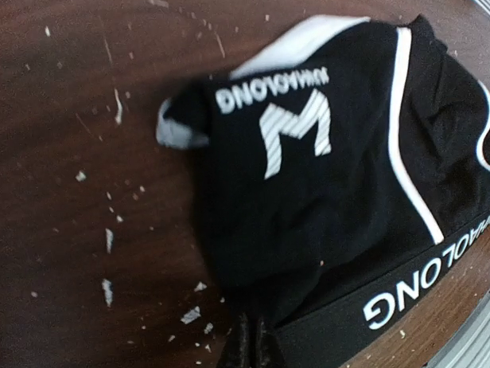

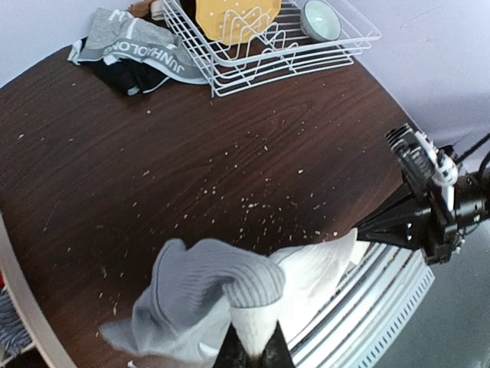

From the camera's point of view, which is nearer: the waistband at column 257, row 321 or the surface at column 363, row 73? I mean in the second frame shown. The waistband at column 257, row 321
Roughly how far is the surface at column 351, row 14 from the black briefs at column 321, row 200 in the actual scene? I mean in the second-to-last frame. About 13.8 centimeters
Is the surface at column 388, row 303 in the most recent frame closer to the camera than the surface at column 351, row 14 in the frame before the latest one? No
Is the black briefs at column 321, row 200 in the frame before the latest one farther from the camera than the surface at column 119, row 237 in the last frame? No
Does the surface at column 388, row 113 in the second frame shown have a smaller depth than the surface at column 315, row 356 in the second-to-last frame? No
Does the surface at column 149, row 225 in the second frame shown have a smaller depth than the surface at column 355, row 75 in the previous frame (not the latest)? No
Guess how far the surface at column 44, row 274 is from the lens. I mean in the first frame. About 8.9 centimeters
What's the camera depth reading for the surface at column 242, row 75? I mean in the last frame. About 45.6 centimeters
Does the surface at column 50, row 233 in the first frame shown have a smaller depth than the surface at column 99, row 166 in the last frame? Yes
